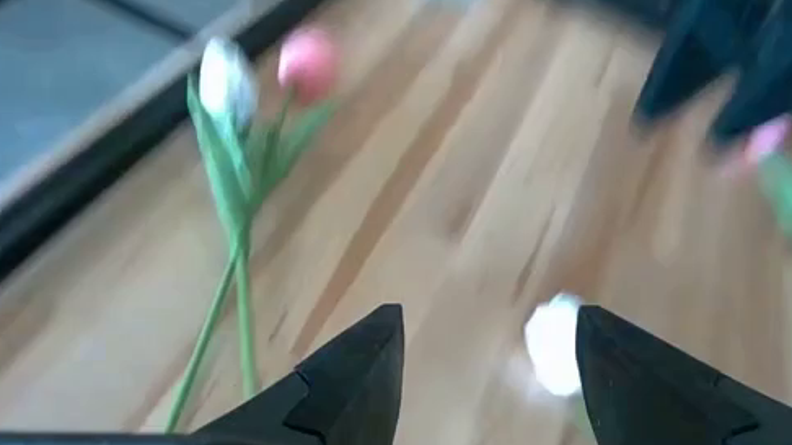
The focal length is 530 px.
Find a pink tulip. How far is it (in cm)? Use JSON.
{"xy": [305, 57], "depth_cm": 34.7}
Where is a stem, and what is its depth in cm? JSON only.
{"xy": [228, 268], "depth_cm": 28.0}
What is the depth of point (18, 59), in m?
1.414
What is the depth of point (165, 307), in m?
0.260
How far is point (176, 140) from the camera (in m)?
0.317
